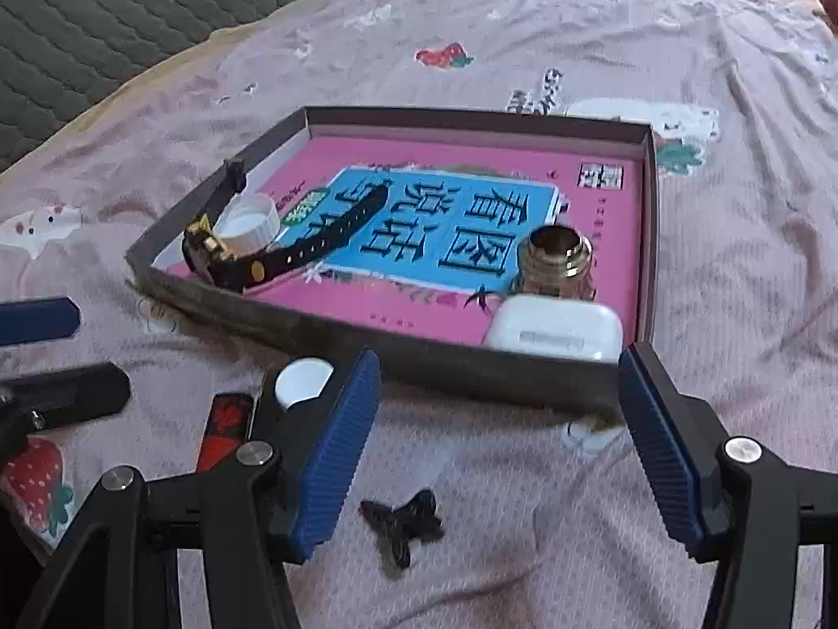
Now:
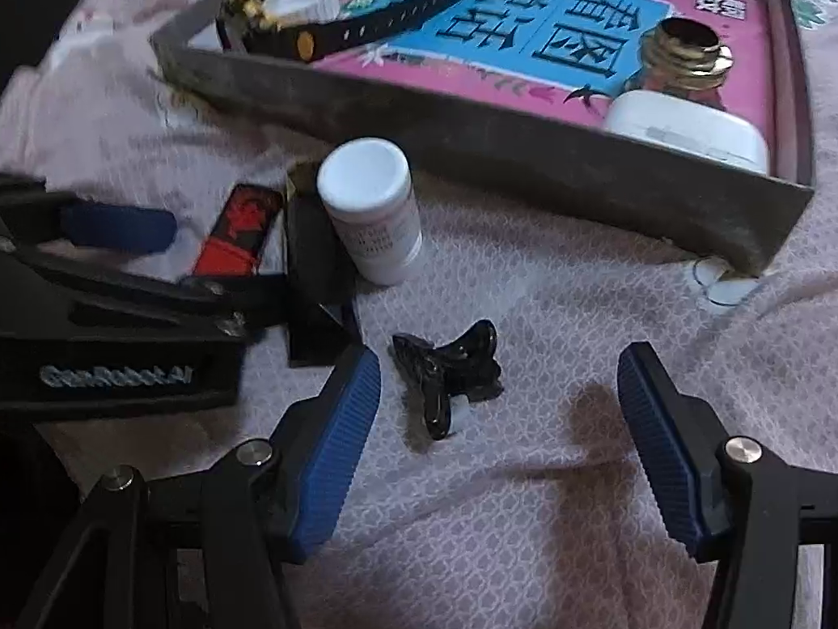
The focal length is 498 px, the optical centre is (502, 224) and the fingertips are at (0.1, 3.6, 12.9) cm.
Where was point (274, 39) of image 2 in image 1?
[232, 267]
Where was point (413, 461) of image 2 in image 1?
[387, 588]
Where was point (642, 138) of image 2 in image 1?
[516, 346]
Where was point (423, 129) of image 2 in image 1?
[357, 343]
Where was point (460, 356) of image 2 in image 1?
[411, 514]
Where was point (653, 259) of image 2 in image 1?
[539, 425]
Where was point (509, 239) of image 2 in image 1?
[431, 421]
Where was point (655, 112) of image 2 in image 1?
[530, 316]
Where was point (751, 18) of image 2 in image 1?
[626, 184]
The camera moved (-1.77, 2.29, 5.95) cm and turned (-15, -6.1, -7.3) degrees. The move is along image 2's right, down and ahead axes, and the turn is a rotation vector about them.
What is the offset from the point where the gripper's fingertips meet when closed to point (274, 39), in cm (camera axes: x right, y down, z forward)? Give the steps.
Match in image 1: (232, 267)
Lens distortion: too large to triangulate
Depth ≈ 19.1 cm
Right of the camera ≈ -10.0 cm
Down from the camera ≈ -8.1 cm
From the fingertips = (right, down, depth) - fingertips = (-10.0, -8.1, 19.1) - (0.1, 3.6, 12.9) = (-10.1, -11.7, 6.2) cm
Between the fingers? no
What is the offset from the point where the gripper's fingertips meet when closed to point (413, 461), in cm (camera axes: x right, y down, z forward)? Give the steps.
Match in image 1: (387, 588)
Lens distortion: too large to triangulate
Depth ≈ 11.8 cm
Right of the camera ≈ -2.3 cm
Down from the camera ≈ 6.2 cm
From the fingertips = (right, down, depth) - fingertips = (-2.3, 6.2, 11.8) - (0.1, 3.6, 12.9) = (-2.4, 2.6, -1.1) cm
Between the fingers? no
